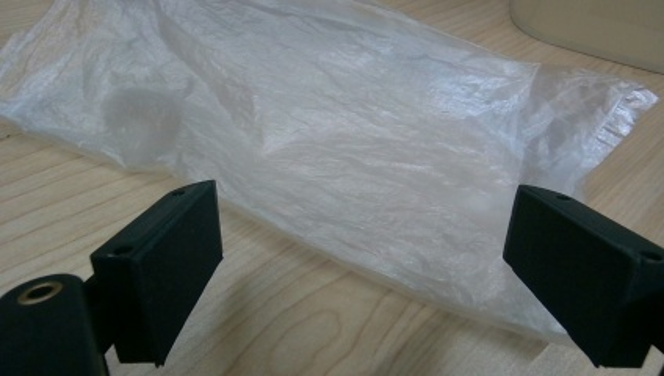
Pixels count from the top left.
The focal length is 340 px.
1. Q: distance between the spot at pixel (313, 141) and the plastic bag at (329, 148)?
That's roughly 0.7 centimeters.
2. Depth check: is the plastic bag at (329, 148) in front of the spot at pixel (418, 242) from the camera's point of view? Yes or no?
no
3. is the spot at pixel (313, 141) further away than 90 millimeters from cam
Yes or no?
yes
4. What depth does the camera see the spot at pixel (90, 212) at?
Depth: 12.0 centimeters.
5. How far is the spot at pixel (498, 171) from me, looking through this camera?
Estimated at 14.7 centimeters.
